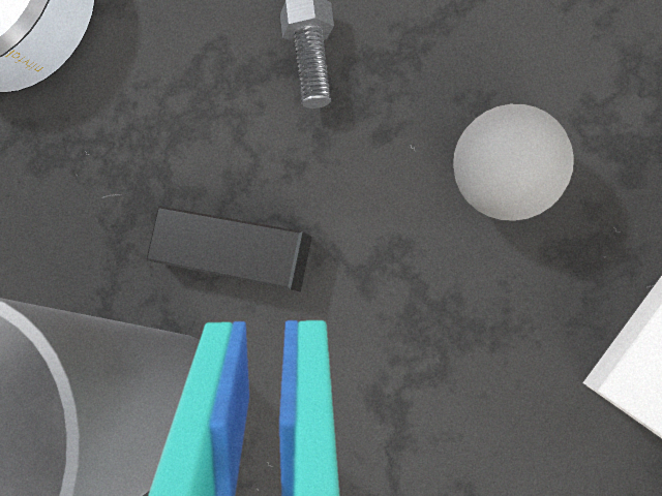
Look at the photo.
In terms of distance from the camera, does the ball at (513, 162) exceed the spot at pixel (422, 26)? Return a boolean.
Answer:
False
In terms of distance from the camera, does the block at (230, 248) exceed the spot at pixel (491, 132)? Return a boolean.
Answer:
True
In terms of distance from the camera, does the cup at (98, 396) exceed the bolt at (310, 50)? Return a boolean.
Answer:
False
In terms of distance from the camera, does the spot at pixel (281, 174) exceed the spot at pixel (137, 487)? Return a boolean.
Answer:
True
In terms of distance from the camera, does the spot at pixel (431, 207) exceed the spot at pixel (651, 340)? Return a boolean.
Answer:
True
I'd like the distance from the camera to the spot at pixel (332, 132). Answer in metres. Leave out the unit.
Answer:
0.254
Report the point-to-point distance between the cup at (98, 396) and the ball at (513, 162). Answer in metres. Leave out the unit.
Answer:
0.138
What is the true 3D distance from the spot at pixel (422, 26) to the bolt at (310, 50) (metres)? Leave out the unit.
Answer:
0.047
